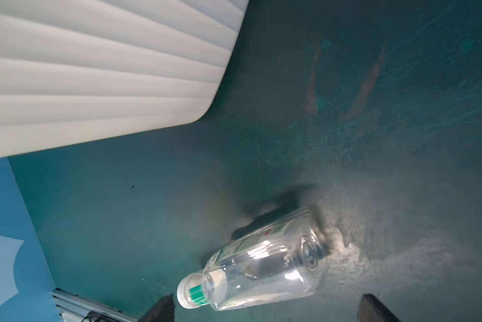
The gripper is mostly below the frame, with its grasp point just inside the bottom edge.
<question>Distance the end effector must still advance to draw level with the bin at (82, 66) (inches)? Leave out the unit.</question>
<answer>2.8</answer>
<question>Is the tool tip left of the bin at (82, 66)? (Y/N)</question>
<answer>N</answer>
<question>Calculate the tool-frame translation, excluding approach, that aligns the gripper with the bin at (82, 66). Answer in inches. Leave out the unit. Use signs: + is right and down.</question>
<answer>-3.8, -3.5</answer>
